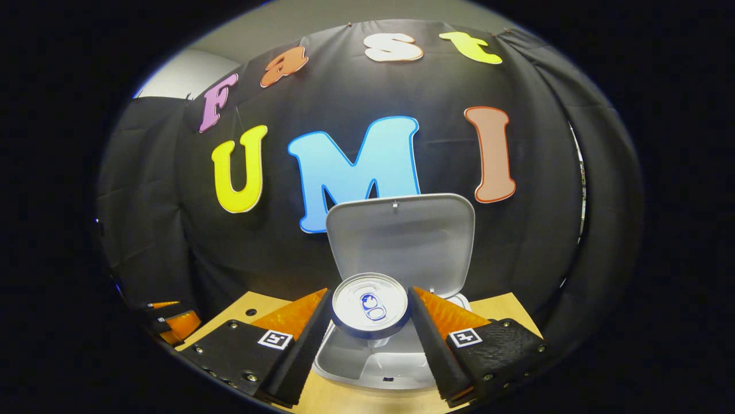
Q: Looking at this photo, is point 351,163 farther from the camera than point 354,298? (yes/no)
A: yes
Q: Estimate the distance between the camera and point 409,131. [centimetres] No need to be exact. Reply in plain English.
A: Point 409,131 sits about 38 centimetres away.
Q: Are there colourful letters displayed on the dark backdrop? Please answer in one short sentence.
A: Yes, colourful letters are displayed on the dark backdrop.
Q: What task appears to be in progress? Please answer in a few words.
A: Placing a can in an open case, or removing it
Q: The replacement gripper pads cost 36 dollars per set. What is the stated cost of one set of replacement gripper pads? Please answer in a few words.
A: 36 dollars
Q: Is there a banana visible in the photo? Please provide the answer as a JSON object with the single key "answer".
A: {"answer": "no"}
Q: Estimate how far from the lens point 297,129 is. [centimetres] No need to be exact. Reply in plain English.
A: 43 centimetres or so.
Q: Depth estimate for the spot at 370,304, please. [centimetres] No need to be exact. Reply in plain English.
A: Estimated at 12 centimetres.
